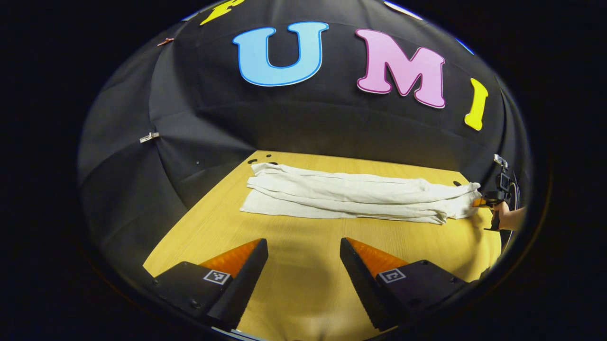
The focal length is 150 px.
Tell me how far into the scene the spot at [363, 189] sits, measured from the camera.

about 44.5 centimetres

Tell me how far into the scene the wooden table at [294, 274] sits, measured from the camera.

about 22.4 centimetres

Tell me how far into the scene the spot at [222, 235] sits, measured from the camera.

about 29.5 centimetres

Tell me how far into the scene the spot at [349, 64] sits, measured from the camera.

about 33.2 centimetres

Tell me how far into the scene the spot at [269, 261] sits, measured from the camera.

about 24.9 centimetres

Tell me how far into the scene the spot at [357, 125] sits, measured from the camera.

about 49.2 centimetres

